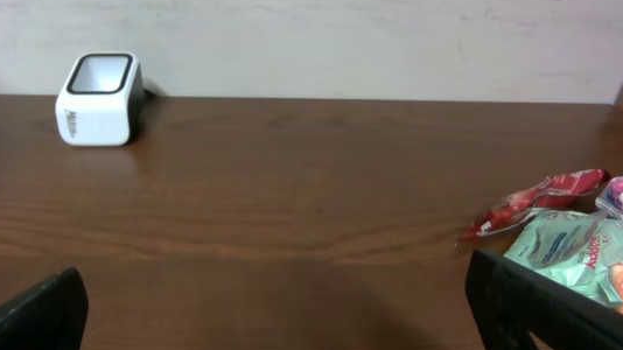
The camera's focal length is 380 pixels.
Is the green packet right of the gripper or left of it? Answer in a sentence. Relative to my fingers, the green packet is on my right.
Along the approach vector, what's the offset from the TCP to the green packet in m? A rough figure will do. Answer in a sentence. Along where the gripper points, the separation between its tips and the green packet is 0.17 meters.
